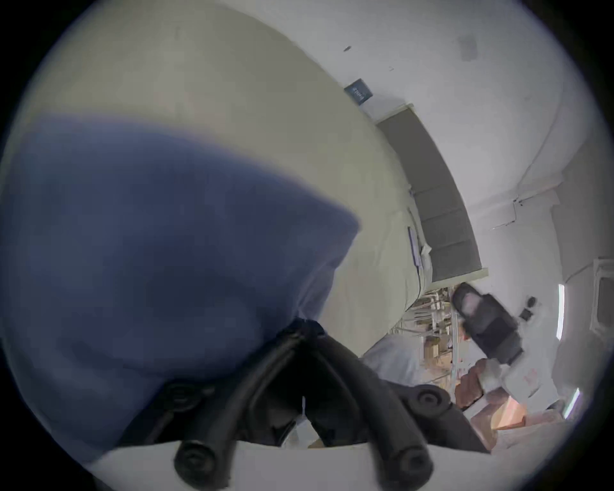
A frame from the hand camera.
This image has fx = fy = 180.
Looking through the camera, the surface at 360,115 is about 27.7 inches away.
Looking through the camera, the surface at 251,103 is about 6.2 inches away.
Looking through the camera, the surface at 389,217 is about 18.1 inches away.
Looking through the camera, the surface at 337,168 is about 10.8 inches away.
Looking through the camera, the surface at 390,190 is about 22.4 inches away.
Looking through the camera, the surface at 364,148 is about 18.5 inches away.
